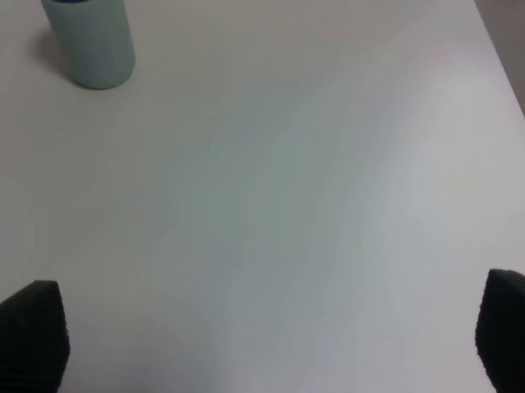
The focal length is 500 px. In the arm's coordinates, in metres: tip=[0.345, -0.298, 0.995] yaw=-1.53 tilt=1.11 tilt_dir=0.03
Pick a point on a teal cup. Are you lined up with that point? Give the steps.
Teal cup: pixel (90, 28)
Where the gripper would land if lowered vertically: below the picture
Error right in the picture ≈ -0.131 m
Error up in the picture ≈ 0.319 m
Picture right, in the arm's axes = (cos(yaw), sin(yaw)) = (cos(-1.53), sin(-1.53)) = (0.041, -0.999)
Picture up, in the arm's axes = (-sin(yaw), cos(yaw)) = (0.999, 0.041)
Move = error right × picture right + error up × picture up = -0.131 × (0.041, -0.999) + 0.319 × (0.999, 0.041) = (0.313, 0.144) m
Target = tip + move = (0.345, -0.298) + (0.313, 0.144) = (0.658, -0.154) m
Distance to move = √(0.313² + 0.144²) = 0.345 m
Lined up (within 0.02 m)? 0.345 ≥ 0.02, so no
